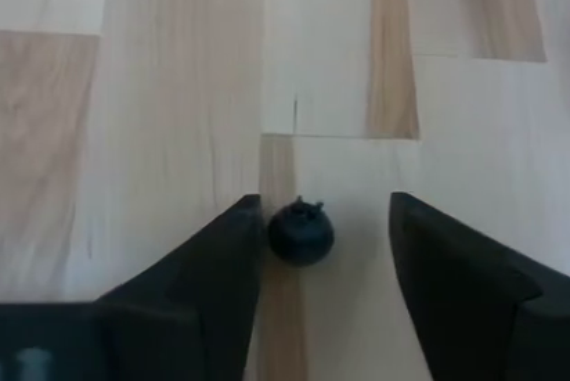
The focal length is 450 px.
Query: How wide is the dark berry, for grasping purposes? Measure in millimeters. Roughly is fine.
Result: 15 mm
